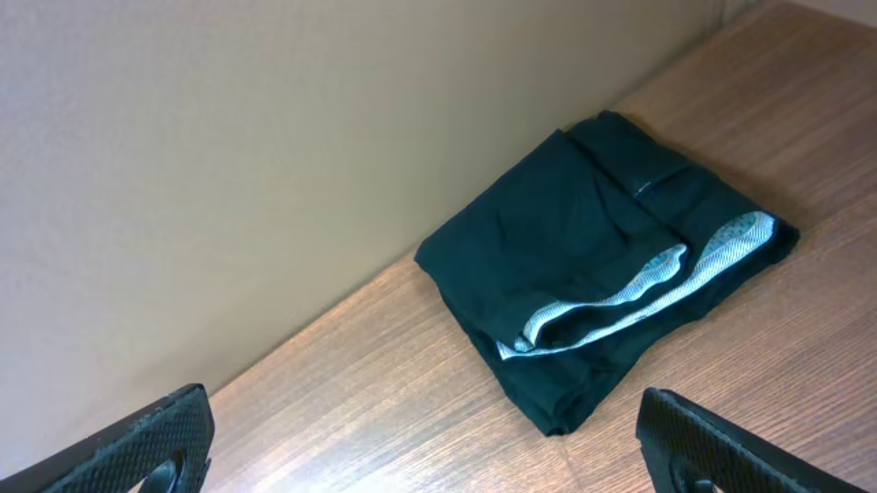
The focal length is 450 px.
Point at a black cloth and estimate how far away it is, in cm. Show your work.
Location: (604, 199)
Endpoints: (479, 351), (702, 167)
Size in pixels = sqrt((702 - 479)**2 + (351 - 167)**2) = 289 px
True size ~ 28.0 cm
Distance = focal length * true size / size in pixels = 450 * 28.0 / 289 = 43.6 cm
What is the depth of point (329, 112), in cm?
42.3
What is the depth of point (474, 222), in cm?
50.7
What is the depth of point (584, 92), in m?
0.534
